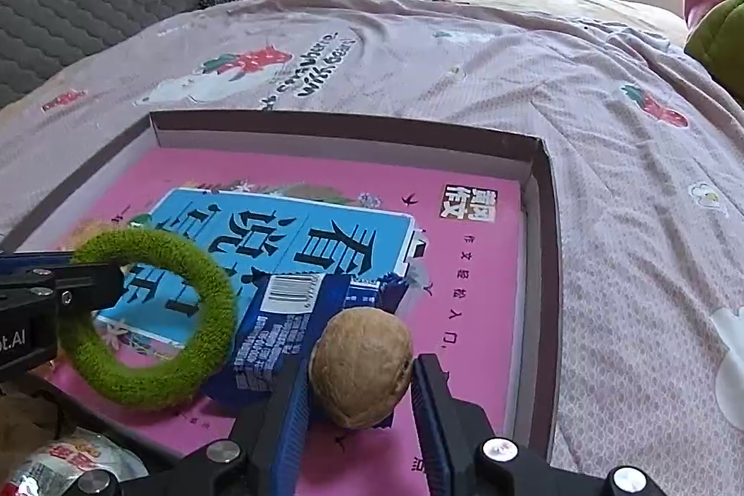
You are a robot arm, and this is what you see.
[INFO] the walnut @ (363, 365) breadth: 2.6 centimeters.
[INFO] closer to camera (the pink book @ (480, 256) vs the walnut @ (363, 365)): The walnut.
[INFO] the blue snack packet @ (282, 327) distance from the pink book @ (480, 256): 10.6 centimeters.
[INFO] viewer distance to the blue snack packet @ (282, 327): 15.4 centimeters.
